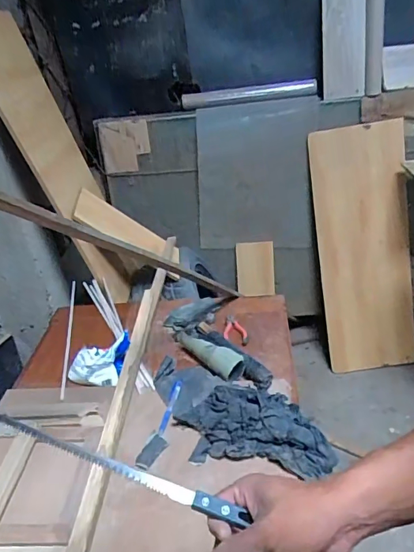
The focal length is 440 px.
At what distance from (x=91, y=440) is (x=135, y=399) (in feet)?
0.370

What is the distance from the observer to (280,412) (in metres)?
0.764

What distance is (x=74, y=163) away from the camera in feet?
4.441

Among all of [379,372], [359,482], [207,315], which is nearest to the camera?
[359,482]

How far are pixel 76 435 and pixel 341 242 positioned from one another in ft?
4.933

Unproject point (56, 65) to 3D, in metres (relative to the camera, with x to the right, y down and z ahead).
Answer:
(-0.581, -0.810, 1.706)

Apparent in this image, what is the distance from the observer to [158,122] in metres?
1.646

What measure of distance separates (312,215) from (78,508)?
1.529 m

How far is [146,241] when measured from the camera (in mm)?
1360

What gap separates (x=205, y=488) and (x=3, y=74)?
1037 mm

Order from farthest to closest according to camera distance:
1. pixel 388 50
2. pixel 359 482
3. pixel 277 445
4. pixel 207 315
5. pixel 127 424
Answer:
pixel 388 50
pixel 207 315
pixel 127 424
pixel 277 445
pixel 359 482

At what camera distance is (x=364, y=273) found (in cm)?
201.6

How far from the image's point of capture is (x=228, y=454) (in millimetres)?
735

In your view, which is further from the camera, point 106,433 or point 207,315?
point 207,315

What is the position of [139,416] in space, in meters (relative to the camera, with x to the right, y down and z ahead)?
(-0.128, 0.267, 0.839)

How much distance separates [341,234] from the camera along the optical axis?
195.1 cm

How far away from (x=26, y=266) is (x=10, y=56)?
580 millimetres

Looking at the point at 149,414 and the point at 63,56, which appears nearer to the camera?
the point at 149,414

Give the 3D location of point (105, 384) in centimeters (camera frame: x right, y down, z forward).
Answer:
(-21.1, 22.4, 91.8)

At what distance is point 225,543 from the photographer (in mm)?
388

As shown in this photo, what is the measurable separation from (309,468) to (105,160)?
1.384 meters

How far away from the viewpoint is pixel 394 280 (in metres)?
2.004

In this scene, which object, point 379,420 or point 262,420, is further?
point 379,420
